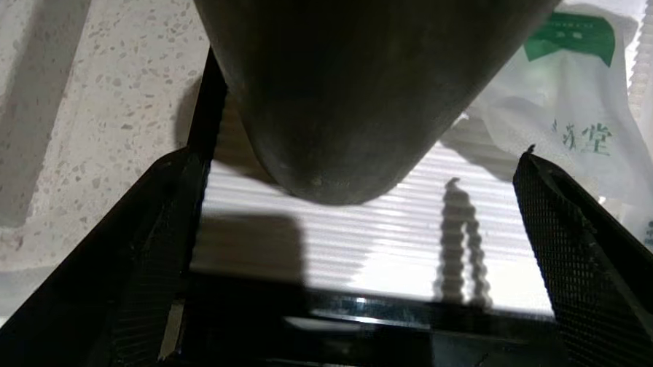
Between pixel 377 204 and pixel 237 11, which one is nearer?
pixel 237 11

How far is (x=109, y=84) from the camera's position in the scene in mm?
241

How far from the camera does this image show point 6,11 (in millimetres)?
200

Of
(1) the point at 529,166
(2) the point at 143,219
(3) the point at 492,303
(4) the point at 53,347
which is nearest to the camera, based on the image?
(4) the point at 53,347

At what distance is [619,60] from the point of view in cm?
15.5

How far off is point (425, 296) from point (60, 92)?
0.668ft

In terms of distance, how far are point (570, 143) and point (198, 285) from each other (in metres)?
0.122

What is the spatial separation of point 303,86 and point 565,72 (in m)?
0.108

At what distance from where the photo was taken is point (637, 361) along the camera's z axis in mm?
77

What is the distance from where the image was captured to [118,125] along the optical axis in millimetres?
233

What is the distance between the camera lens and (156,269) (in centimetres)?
9.2

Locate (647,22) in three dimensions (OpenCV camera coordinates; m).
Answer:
(0.129, -0.065, 0.191)

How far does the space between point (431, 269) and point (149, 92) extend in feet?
0.561

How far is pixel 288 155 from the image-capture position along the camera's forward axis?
0.385ft

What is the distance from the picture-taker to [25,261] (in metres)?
0.206

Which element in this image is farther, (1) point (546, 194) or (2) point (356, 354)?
(2) point (356, 354)

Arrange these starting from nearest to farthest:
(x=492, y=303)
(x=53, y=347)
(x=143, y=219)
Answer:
1. (x=53, y=347)
2. (x=143, y=219)
3. (x=492, y=303)

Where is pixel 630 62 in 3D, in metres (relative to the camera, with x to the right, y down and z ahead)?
(0.118, -0.047, 0.184)

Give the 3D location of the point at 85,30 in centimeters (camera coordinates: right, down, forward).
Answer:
(-13.0, -8.3, 25.0)

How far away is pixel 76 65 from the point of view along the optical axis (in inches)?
9.56

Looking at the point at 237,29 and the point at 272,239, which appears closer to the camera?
the point at 237,29

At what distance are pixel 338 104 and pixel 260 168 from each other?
0.080m

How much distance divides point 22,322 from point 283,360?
9.3 cm
